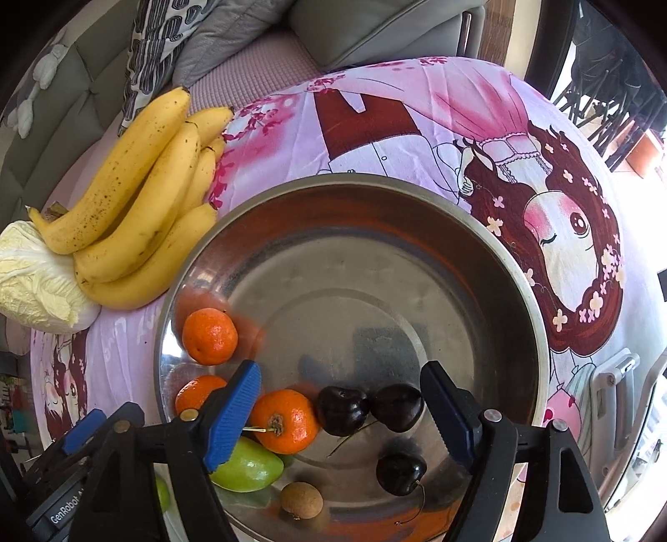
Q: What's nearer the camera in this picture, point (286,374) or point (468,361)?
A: point (468,361)
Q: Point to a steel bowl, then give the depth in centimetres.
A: (375,200), 13.9 centimeters
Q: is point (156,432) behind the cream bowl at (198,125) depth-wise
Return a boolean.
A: Not found.
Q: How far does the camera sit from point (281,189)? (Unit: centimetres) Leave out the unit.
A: 14.4
